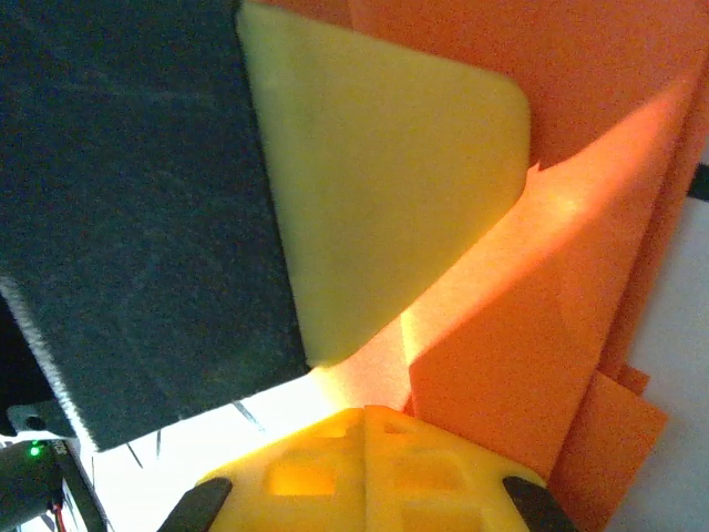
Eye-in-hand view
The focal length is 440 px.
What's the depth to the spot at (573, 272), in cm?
6.3 centimeters
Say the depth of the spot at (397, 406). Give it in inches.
3.7 inches
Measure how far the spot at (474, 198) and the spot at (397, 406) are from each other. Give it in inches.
2.2 inches
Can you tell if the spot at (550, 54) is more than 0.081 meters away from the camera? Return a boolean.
false
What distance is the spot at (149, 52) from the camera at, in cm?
3.5 centimeters
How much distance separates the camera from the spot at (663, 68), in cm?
5.0 centimeters
